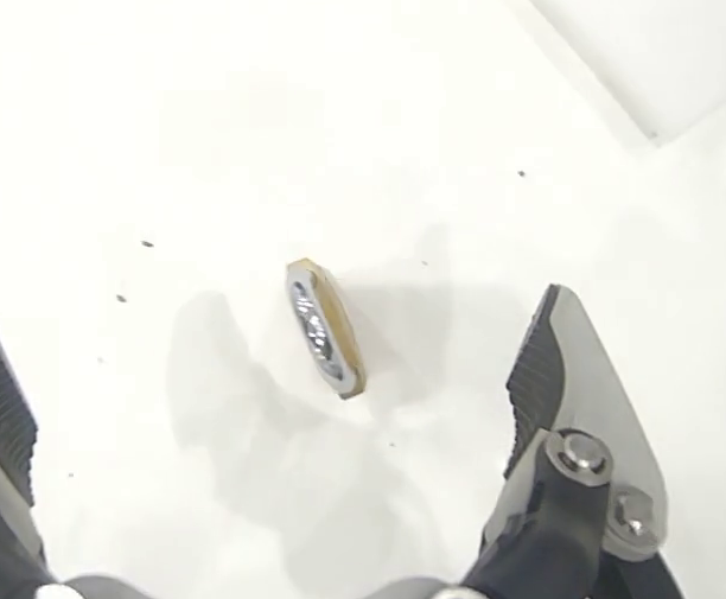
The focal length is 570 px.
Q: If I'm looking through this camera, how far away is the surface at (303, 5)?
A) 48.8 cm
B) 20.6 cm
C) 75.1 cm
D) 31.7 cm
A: B
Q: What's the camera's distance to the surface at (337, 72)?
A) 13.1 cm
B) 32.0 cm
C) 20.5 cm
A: C
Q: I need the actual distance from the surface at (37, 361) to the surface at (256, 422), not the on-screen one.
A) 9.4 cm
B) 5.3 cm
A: A
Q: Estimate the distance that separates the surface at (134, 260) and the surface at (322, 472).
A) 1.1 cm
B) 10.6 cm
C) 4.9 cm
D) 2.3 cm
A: B
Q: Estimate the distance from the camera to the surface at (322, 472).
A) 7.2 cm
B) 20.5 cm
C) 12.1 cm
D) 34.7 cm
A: B
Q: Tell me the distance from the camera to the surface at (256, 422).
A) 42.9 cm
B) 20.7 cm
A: B
